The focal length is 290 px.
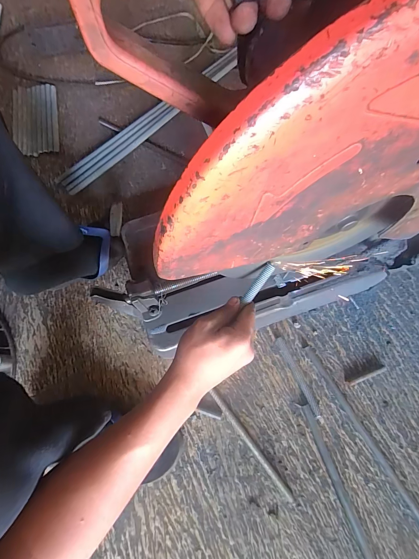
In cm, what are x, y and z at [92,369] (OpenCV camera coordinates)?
(-21.1, 16.1, 52.0)

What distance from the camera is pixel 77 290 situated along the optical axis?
1.868 feet

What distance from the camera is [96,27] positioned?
0.464 ft

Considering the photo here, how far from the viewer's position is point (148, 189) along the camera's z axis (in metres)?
0.64

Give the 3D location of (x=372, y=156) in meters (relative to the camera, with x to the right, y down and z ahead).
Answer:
(0.096, -0.073, 0.170)

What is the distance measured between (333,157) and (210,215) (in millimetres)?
76

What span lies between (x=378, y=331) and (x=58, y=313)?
0.60 metres

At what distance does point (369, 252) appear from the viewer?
1.511ft

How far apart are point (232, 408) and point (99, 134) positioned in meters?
0.67

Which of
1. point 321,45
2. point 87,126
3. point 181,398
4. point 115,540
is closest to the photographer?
point 321,45

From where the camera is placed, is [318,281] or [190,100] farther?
[318,281]

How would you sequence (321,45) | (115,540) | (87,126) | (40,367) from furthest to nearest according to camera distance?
1. (87,126)
2. (40,367)
3. (115,540)
4. (321,45)

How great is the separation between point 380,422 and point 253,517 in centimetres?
25.0

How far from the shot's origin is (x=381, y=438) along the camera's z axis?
465 mm

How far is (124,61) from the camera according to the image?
0.16 m

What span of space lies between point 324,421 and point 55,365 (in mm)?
477

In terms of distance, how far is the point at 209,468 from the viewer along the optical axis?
0.46 metres

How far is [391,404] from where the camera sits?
484mm

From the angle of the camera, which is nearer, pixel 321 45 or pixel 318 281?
pixel 321 45

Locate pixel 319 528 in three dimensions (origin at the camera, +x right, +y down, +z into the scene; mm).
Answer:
(163, 368, 428)

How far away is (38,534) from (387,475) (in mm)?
477

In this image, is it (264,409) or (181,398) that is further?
(264,409)

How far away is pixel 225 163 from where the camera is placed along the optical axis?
14.7 centimetres
